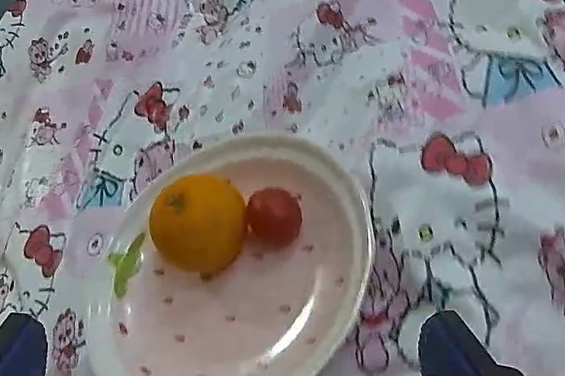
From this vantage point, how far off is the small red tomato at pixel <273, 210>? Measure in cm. 30.0 centimetres
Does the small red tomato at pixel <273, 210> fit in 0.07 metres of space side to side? Yes
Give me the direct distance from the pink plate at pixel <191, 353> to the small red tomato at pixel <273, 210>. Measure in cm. 10.3 centimetres
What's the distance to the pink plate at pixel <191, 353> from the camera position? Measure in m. 0.300 metres
